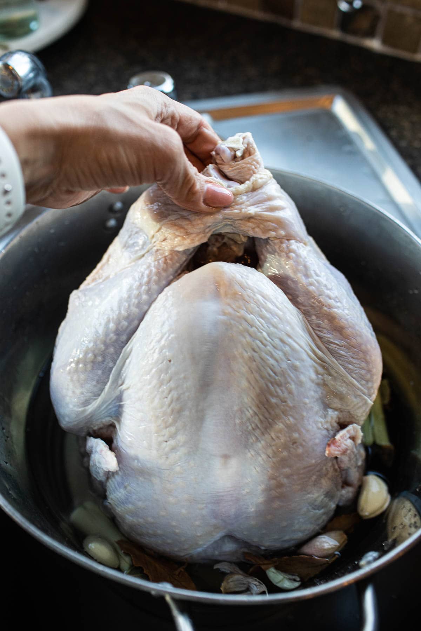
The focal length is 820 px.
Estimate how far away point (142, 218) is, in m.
0.698
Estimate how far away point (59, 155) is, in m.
0.581
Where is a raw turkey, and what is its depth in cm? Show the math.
Pixel: (218, 373)
Opposite edges: (218, 146), (224, 559)
Apparent size = √((224 - 218)² + (559 - 146)²) = 413 px
Real size ≈ 34.0 cm
Depth = focal length · real size / apparent size = 820 · 34.0 / 413 = 67.5 cm
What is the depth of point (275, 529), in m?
0.683
